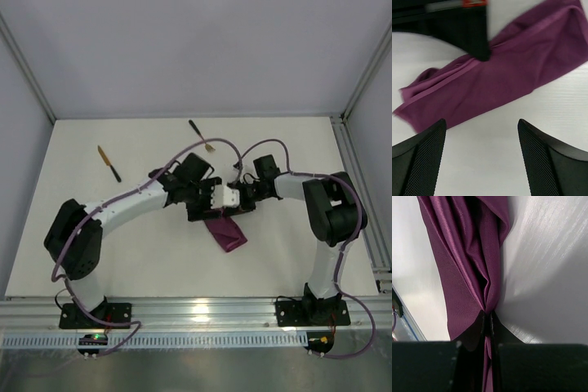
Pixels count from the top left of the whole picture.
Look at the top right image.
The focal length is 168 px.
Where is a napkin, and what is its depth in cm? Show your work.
Position in the image: (498, 81)
Opposite edges: (404, 120), (586, 19)
Size in the image = √((586 - 404)² + (120 - 19)²) = 208 px
Actual size ≈ 25.3 cm
Distance from the camera = focal length · actual size / size in the image = 168 · 25.3 / 208 = 20.4 cm
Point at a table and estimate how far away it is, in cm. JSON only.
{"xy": [574, 117], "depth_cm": 21.2}
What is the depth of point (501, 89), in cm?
21.8
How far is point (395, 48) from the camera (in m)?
0.246
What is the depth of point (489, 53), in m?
0.197
